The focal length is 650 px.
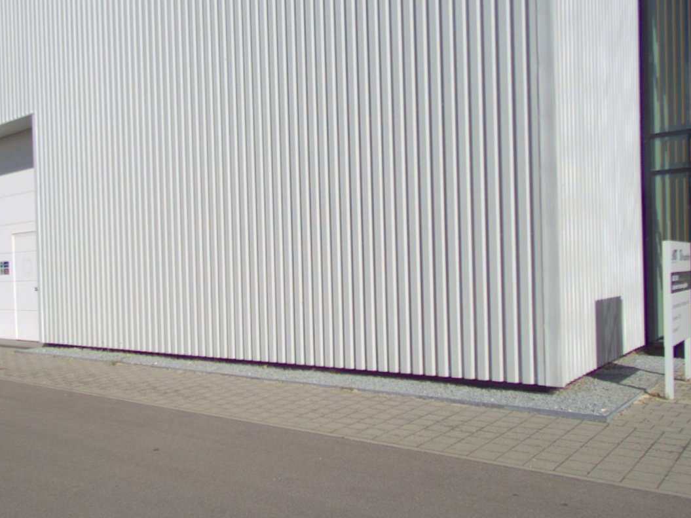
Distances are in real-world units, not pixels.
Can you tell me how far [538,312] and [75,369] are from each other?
642 cm

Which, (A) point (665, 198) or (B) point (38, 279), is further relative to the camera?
(B) point (38, 279)

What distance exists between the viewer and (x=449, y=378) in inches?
284

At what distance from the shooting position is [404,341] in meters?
7.46

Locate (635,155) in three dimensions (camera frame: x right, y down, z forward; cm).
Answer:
(379, -133, 929)

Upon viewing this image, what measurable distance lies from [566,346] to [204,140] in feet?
17.9

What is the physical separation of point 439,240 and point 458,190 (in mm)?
540

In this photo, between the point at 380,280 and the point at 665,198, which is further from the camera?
the point at 665,198

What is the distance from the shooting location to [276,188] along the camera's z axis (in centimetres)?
841

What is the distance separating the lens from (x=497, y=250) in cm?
683

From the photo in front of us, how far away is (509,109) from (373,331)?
108 inches

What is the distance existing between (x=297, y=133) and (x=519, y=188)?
286cm

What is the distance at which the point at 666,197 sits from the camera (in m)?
9.60

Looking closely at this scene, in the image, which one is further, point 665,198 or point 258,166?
point 665,198

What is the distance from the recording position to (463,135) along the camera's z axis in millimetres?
7054

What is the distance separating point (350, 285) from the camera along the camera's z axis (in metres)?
7.84

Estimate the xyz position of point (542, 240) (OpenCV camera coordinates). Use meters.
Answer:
(1.86, -0.17, 6.60)

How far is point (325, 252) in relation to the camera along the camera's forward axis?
806 cm

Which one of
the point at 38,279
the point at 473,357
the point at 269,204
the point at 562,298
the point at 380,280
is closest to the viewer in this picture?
the point at 562,298

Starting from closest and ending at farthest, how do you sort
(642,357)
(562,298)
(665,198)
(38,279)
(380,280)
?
(562,298), (380,280), (642,357), (665,198), (38,279)

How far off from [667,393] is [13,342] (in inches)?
472

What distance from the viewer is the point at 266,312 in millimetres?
8523

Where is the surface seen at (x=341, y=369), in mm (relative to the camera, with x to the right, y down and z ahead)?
(-64, 1319, 8041)
